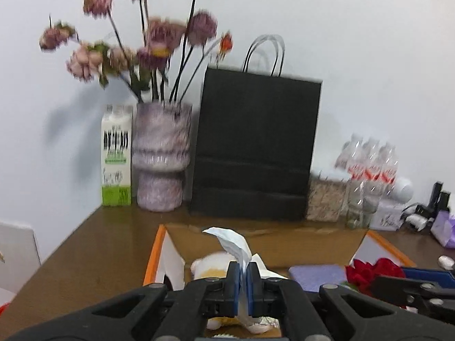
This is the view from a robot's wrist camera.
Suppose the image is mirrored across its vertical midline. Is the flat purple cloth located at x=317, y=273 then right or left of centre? left
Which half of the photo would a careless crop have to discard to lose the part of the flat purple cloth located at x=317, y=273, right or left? right
